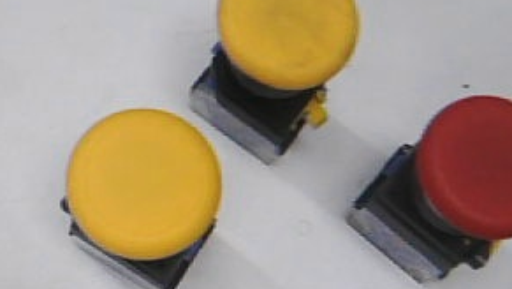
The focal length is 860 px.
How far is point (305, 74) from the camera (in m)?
0.228
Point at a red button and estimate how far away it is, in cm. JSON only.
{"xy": [486, 157], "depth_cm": 22.7}
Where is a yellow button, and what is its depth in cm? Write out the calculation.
Location: (143, 173)
Opposite edges: (67, 185), (220, 185)
Apparent span = 220 - 67 = 153 px
Real span ≈ 3.8 cm
Depth = focal length · real span / apparent span = 860 · 3.8 / 153 = 21.4 cm
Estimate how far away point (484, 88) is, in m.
0.316
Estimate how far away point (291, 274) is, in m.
0.292
